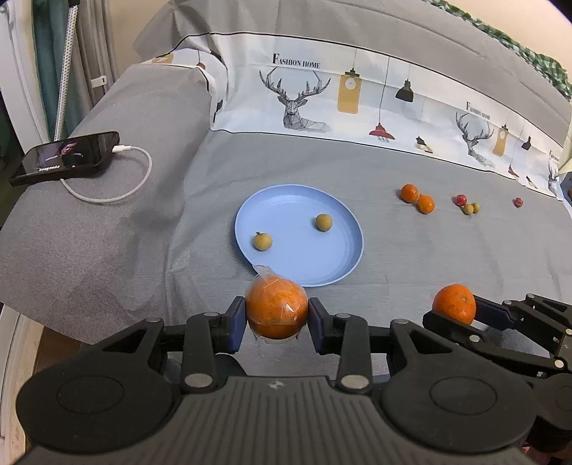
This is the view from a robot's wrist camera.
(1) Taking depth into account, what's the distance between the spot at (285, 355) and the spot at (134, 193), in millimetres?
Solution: ~261 mm
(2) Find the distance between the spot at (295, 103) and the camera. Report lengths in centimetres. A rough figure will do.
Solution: It's roughly 65 cm from the lens.
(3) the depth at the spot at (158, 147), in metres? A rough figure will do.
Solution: The spot at (158, 147) sits about 0.32 m away.
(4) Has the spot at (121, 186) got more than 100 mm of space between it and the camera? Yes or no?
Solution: yes
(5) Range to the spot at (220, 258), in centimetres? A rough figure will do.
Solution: It's 38 cm away.
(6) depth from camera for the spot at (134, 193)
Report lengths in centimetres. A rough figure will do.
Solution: It's 26 cm away.
